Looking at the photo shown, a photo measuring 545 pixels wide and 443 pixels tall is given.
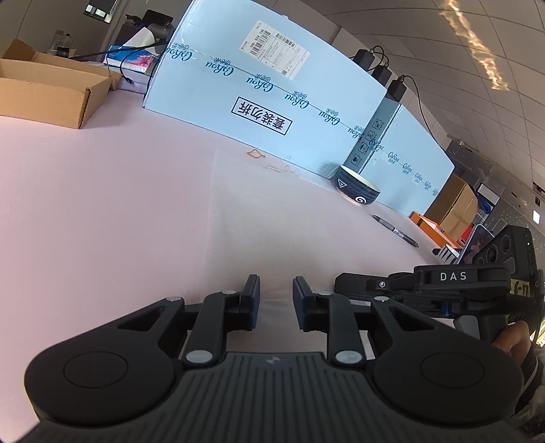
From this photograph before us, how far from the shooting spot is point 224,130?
0.495m

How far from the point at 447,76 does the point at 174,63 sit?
13.746ft

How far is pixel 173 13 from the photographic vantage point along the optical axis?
266.6 cm

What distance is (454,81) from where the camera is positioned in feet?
8.962

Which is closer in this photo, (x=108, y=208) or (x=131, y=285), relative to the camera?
(x=131, y=285)

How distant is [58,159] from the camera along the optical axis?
16.7cm

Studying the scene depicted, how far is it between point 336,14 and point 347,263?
4469 millimetres

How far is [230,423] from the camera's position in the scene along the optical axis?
1.46 inches

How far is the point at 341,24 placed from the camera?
331.2 cm

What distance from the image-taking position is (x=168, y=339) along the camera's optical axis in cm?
7.0

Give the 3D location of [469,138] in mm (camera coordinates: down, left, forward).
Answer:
(-1884, -4427, 4256)

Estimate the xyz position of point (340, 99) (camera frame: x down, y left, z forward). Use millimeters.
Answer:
(-276, -151, 516)

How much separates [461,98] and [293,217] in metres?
4.641

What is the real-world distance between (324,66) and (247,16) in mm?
193

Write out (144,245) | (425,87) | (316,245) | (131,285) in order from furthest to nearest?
(425,87)
(316,245)
(144,245)
(131,285)

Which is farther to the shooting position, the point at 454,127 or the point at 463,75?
the point at 454,127

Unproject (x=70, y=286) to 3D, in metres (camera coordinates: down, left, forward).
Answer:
(0.033, 0.104, 0.098)

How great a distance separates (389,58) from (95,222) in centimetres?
506.4

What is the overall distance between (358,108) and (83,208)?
0.575 m

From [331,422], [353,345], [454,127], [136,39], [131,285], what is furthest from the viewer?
[454,127]

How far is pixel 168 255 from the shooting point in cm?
15.9

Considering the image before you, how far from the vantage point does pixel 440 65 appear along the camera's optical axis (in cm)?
260.7

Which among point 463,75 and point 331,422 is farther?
point 463,75
